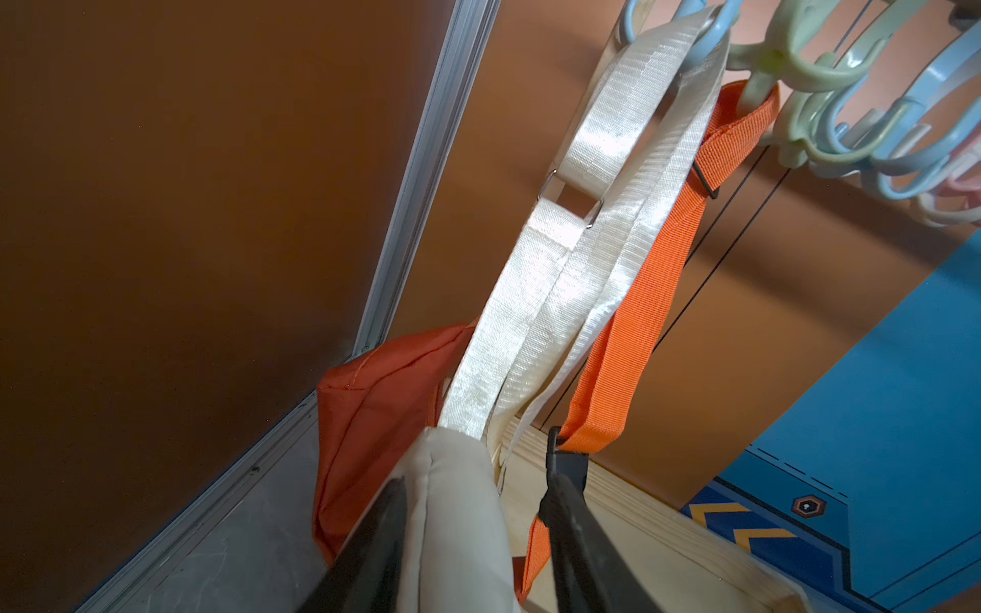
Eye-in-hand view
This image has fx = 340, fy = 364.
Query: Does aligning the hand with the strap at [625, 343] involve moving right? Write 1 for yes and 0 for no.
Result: 1
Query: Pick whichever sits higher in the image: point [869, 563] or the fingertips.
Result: the fingertips
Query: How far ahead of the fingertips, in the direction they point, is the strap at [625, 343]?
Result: around 0.147 metres
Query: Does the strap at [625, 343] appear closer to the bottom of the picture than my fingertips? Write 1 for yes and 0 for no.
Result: 0
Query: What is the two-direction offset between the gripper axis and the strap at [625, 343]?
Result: right 0.105 metres / down 0.050 metres
